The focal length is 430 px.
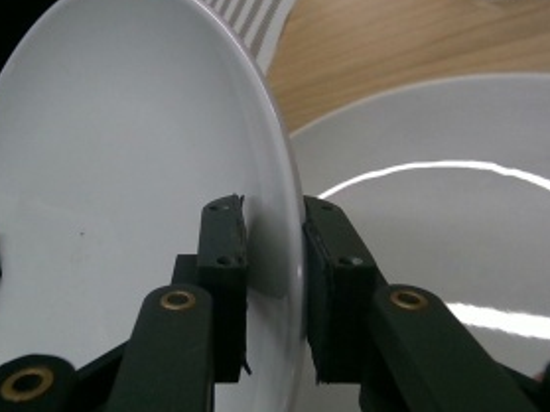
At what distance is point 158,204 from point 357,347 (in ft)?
0.331

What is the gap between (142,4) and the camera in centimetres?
13.6

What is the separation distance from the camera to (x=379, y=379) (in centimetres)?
7.1

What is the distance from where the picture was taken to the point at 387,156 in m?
0.169

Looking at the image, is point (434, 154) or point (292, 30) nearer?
point (434, 154)

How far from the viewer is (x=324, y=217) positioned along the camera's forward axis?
0.090m

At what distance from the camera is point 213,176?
0.128 metres

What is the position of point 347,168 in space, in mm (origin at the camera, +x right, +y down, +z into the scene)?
(29, -15, 176)

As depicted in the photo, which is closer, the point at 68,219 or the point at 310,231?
the point at 310,231

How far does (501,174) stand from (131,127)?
13.3 centimetres

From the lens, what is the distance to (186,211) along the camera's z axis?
0.464ft

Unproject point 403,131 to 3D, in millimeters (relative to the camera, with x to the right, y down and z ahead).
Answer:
(48, -28, 166)

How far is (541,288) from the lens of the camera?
0.413 feet

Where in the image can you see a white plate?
(113, 168)

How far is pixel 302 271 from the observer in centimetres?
8.5

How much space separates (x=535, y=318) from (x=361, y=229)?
0.062 metres

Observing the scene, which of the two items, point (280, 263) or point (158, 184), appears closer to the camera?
point (280, 263)

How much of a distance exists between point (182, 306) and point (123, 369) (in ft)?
0.050
